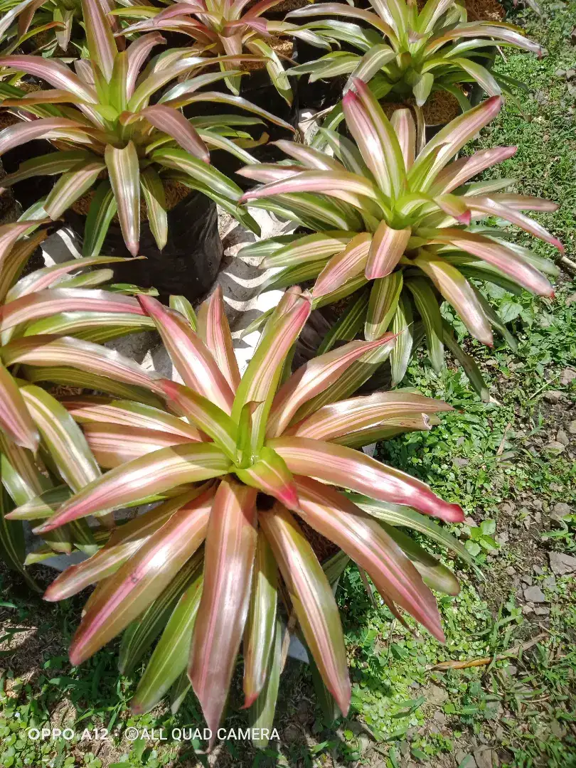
Verify: width of the bromeliad plant at pixel <239, 506> > 50 cm?
(A) Yes (B) No

B

Measure how far the bromeliad plant at pixel <239, 506> and the pink striped leaf at pixel <222, 596> are from each other.
(A) 4 cm (B) 2 cm (C) 8 cm (D) 1 cm

C

